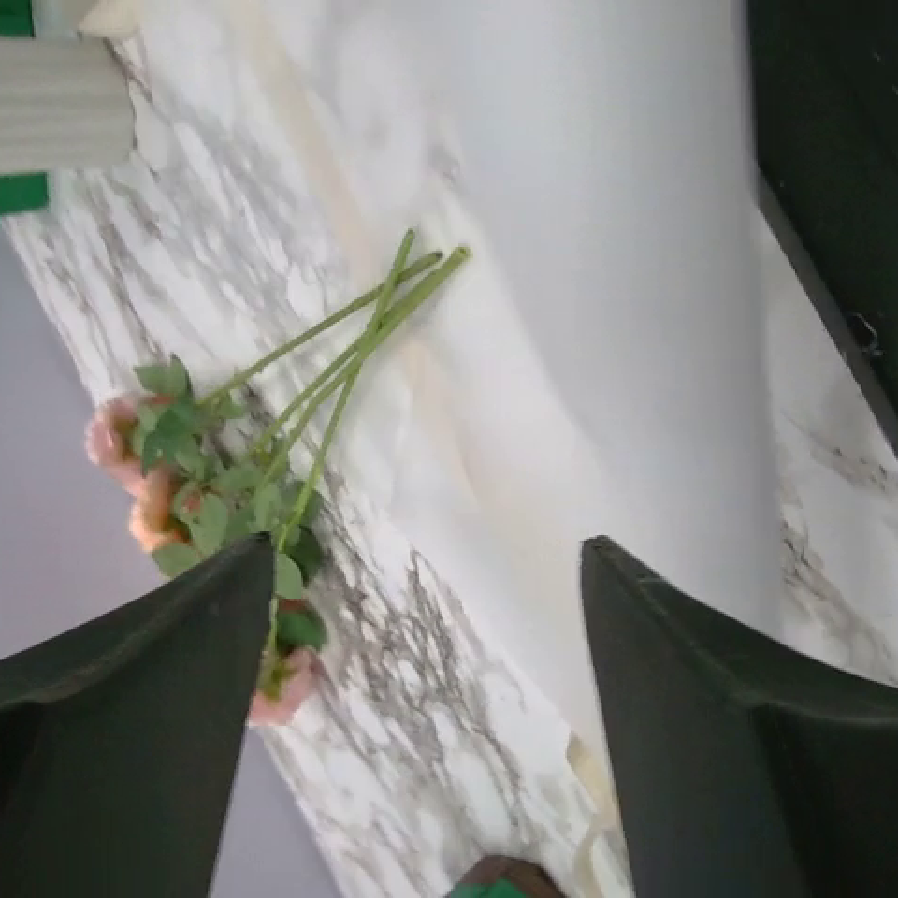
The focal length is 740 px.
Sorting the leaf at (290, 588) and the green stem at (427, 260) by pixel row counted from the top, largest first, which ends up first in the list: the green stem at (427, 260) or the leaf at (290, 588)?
the leaf
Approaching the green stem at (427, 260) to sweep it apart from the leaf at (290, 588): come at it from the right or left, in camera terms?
left
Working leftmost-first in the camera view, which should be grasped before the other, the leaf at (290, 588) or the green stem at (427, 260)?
the leaf
